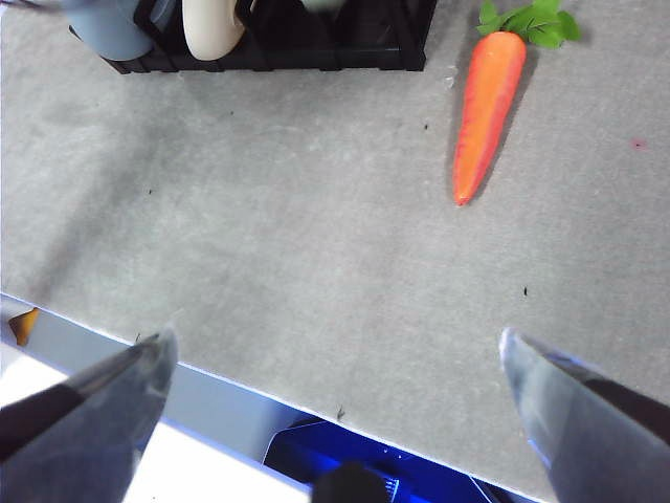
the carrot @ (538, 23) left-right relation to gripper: right
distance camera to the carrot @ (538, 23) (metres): 0.372
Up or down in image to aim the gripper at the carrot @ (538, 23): up
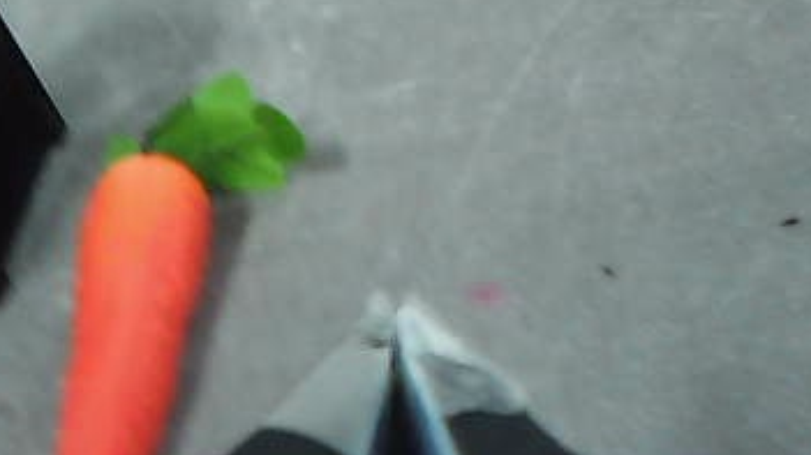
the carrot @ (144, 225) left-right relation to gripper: left
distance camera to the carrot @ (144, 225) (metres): 0.336
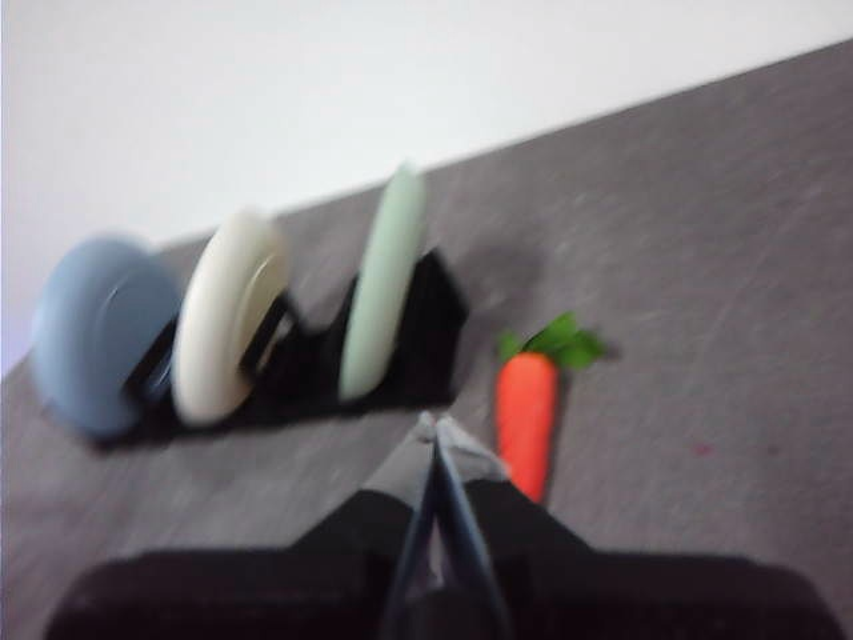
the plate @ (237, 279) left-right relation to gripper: left
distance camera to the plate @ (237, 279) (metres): 0.459
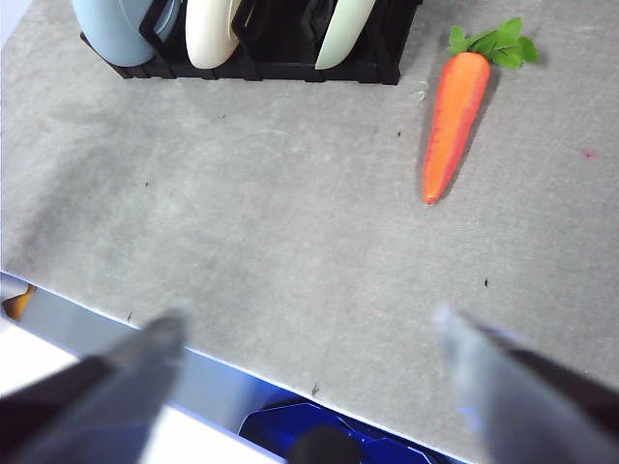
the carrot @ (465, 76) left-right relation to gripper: right
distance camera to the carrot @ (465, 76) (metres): 0.379
